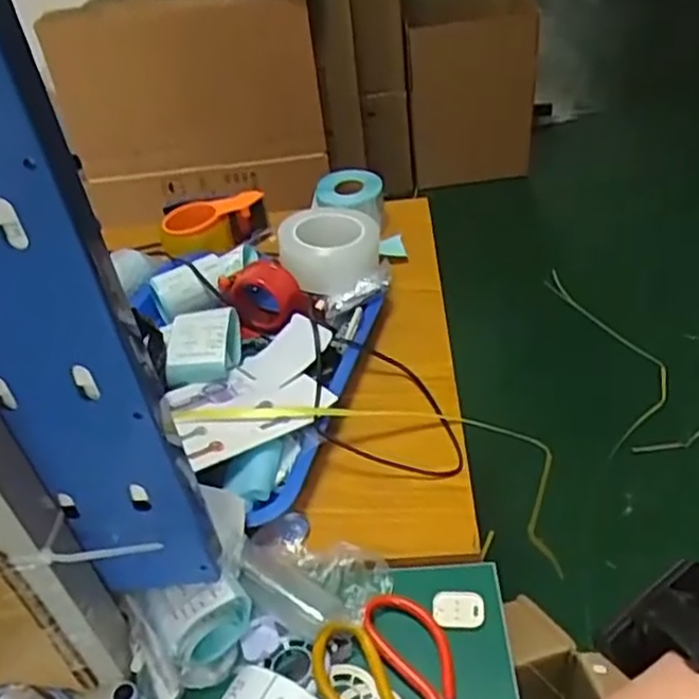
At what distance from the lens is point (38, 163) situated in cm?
33.3

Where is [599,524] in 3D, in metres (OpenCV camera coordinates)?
(0.548, 0.383, 1.604)

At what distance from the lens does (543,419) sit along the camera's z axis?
1.69 metres

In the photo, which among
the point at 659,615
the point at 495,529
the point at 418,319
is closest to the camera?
the point at 659,615

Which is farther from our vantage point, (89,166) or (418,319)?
(89,166)

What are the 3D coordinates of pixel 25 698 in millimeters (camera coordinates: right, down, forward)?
(-248, 267, 562)

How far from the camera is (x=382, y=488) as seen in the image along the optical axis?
2.232ft

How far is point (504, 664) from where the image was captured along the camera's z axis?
0.56 metres

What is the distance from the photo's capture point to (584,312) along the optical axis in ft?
6.17

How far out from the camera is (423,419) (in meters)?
0.72

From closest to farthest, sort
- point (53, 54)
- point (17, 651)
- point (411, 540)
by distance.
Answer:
point (17, 651) < point (411, 540) < point (53, 54)

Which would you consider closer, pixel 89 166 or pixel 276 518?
pixel 276 518

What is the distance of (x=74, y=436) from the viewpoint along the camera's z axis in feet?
1.50

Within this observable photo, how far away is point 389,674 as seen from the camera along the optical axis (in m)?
0.55

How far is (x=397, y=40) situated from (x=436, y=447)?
6.356 ft

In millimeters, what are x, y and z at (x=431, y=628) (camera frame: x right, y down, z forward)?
(64, 219, 575)

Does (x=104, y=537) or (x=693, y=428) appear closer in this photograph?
(x=104, y=537)

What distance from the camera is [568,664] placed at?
872 mm

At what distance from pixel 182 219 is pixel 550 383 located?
104.2cm

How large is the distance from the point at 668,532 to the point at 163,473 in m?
1.44

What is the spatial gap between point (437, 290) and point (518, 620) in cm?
44.1

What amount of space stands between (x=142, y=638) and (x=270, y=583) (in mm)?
106

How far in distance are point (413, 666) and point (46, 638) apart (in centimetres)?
27.1
